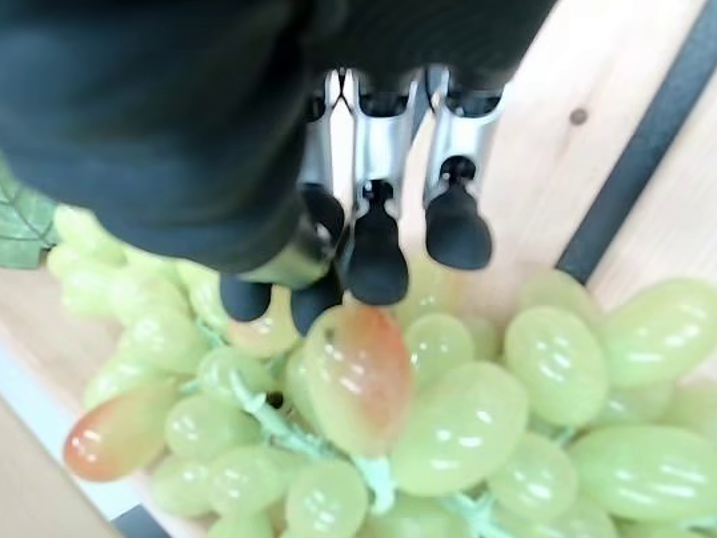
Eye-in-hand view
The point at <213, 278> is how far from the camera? 129mm.
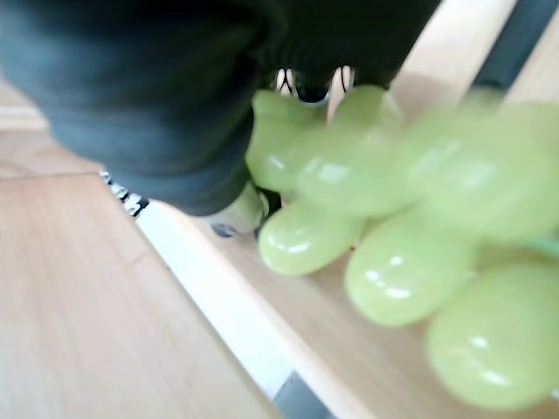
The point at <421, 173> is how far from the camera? 75mm.
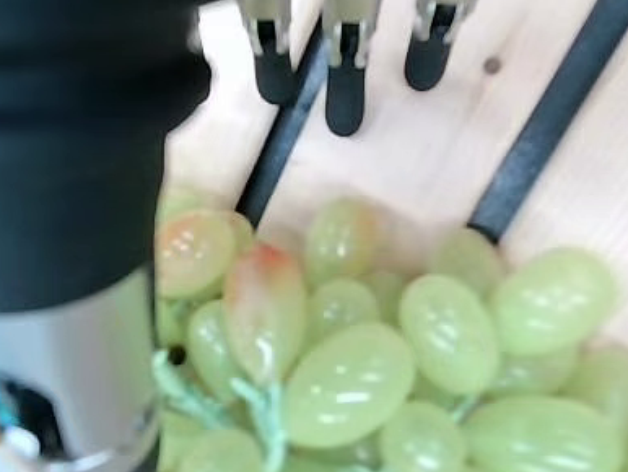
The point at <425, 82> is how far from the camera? 147mm.
